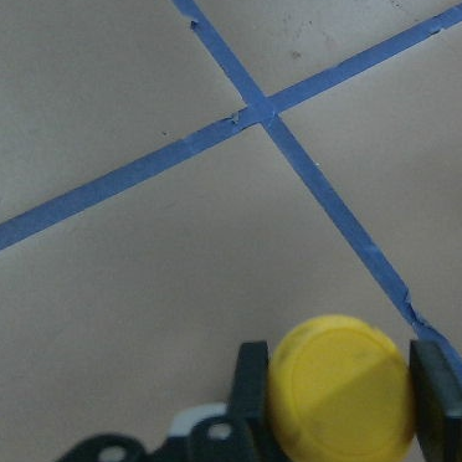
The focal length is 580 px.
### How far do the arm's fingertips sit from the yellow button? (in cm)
2.2 centimeters

